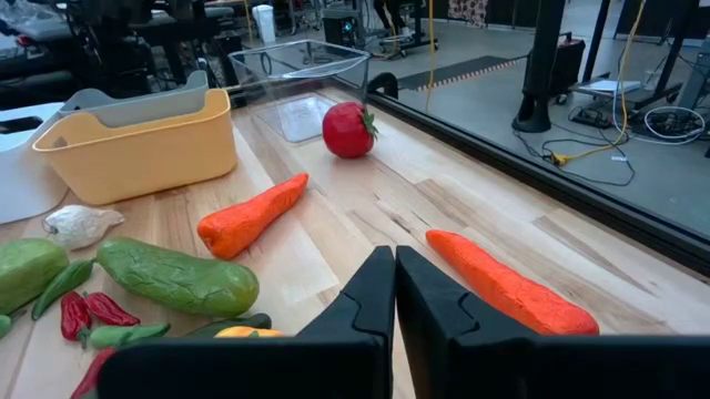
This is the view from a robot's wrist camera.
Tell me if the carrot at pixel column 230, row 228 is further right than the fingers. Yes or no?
No.
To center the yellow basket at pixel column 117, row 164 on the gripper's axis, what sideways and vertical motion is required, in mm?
Shift 280 millimetres left and 43 millimetres down.
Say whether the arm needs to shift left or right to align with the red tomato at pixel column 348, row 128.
Left, as far as I can tell.
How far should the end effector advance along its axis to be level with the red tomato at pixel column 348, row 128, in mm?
It's 339 millimetres.
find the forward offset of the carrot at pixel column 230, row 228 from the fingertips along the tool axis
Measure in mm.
Something like 177 millimetres.
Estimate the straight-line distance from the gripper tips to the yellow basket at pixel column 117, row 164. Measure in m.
Distance is 0.400 metres.
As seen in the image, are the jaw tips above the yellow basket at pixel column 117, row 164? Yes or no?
No.
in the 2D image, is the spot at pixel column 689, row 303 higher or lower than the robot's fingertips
In the 2D image, the spot at pixel column 689, row 303 appears lower than the robot's fingertips.
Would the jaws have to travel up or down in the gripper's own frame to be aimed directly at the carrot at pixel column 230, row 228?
It's down in the gripper's frame.
